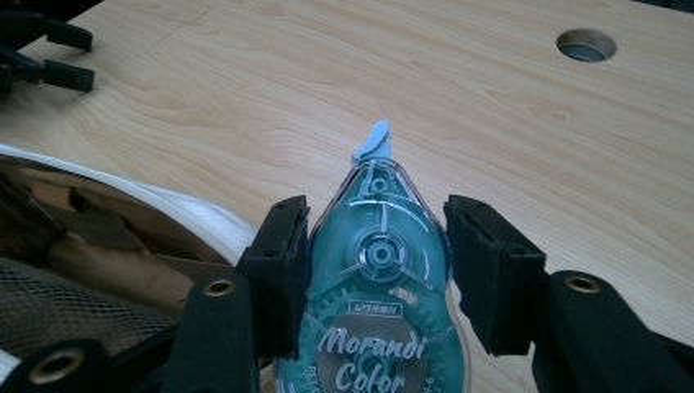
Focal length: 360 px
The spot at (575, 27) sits 13.3 inches from the camera.
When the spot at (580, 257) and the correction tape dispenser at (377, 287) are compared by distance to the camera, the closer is the correction tape dispenser at (377, 287).
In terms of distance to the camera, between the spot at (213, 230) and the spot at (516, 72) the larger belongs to the spot at (516, 72).
